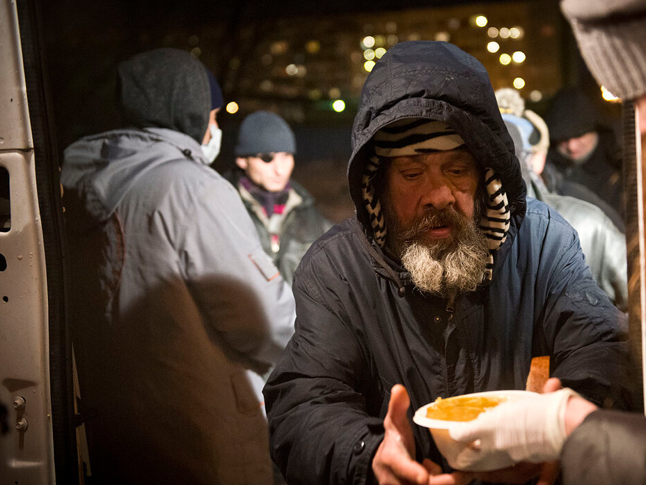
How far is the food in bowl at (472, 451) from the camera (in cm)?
150.0
